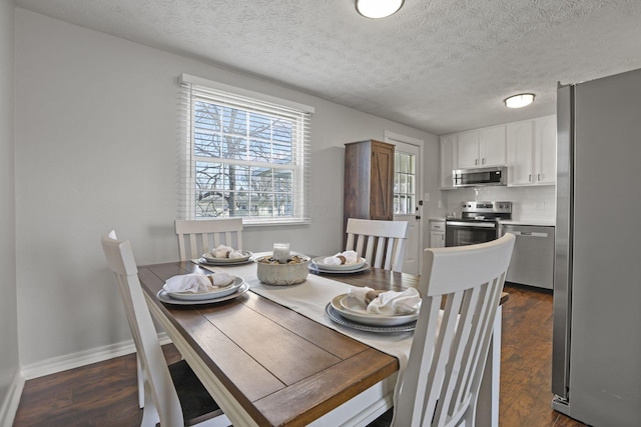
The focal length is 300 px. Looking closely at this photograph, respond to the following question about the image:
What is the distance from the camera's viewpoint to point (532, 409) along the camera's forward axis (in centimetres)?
166

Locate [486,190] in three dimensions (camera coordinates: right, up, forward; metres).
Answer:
(2.65, 0.37, 4.88)

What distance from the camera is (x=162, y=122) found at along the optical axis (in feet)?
7.89

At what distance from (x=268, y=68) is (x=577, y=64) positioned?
2.66 meters

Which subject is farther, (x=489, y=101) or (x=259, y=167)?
(x=489, y=101)

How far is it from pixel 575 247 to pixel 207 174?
2.60 m

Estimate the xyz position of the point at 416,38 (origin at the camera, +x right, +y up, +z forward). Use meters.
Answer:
(0.70, 1.29, 2.24)

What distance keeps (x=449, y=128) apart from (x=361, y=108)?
1782 mm

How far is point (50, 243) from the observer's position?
78.7 inches

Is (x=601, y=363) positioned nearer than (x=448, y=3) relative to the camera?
Yes

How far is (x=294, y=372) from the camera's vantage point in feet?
2.14

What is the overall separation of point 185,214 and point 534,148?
4448 mm

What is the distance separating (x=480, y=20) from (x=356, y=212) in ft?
6.73

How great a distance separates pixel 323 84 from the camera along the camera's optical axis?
121 inches

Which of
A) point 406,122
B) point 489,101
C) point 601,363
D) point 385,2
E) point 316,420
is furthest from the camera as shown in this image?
point 406,122

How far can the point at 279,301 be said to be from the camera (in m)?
1.13

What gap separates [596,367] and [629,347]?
180mm

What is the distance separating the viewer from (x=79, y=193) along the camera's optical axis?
2088 millimetres

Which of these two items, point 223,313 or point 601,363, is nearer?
point 223,313

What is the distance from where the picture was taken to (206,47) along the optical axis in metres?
2.37

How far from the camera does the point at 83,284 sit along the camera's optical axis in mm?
2107

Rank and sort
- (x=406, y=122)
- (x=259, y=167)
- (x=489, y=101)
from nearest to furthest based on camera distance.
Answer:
(x=259, y=167) → (x=489, y=101) → (x=406, y=122)

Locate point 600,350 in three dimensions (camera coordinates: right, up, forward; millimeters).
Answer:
(1368, -670, 1489)
